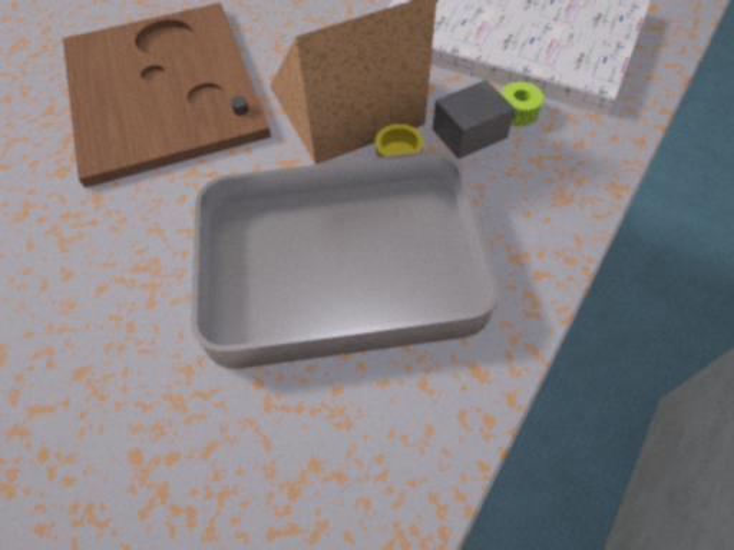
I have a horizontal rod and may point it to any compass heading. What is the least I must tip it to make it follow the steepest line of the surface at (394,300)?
0 deg
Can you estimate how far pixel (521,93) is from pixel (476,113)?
0.059 meters
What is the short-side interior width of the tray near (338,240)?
0.119 meters
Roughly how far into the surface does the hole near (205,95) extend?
0.004 meters
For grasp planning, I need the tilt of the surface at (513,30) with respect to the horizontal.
0 deg
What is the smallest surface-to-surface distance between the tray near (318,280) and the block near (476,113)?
0.022 meters
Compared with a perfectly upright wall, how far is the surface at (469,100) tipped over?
90 deg
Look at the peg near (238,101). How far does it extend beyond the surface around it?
0.008 meters
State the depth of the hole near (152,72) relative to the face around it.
0.005 meters
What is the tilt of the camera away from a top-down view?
31 deg
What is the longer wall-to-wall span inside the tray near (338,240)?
0.166 meters
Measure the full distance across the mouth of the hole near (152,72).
0.020 meters
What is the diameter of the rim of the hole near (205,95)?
0.028 meters
